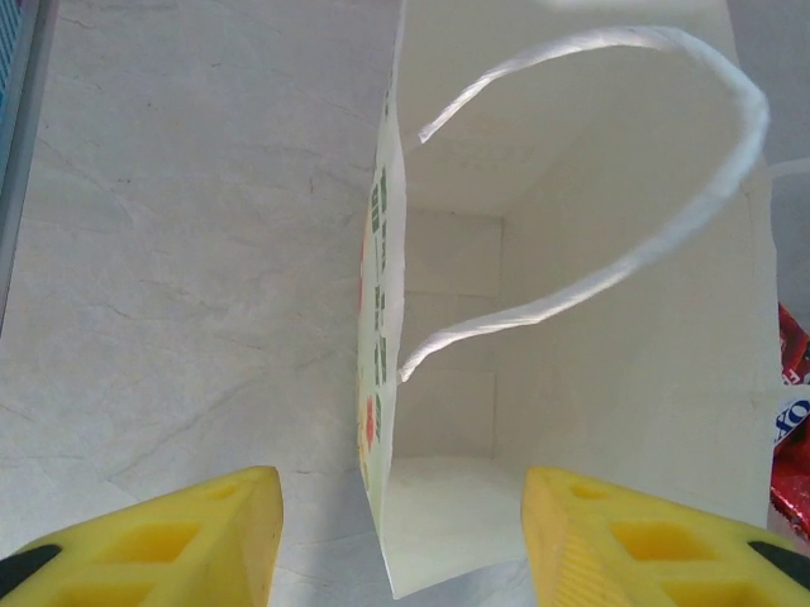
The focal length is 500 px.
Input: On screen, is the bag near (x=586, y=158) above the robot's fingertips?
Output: yes
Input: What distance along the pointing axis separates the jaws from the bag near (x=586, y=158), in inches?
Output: 8.9 in
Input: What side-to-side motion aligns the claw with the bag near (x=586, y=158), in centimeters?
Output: right 10.9 cm
